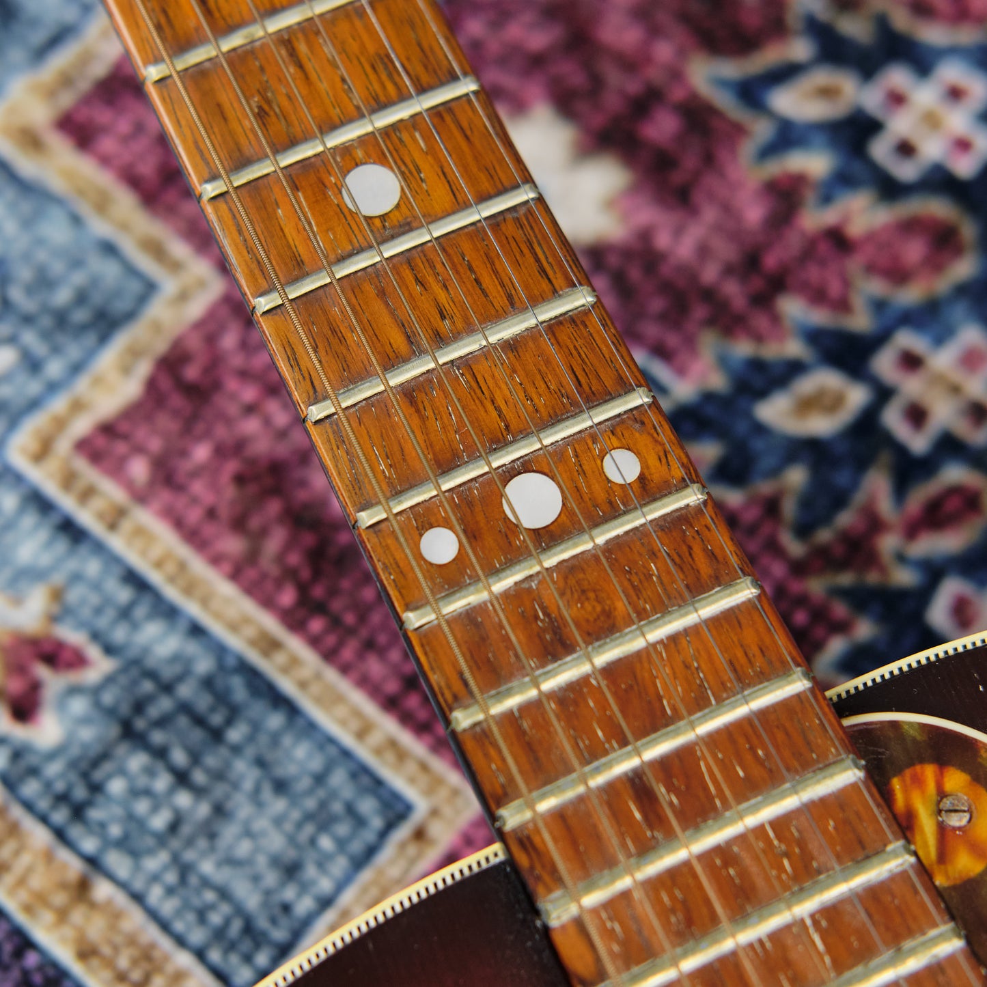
1. Quick one: depth of the metal fret near (701,840) in centimetres? Roughly is fine.
21
2. I need the length of the metal fret near (701,840). (in centimetres) Roughly is fine.
5
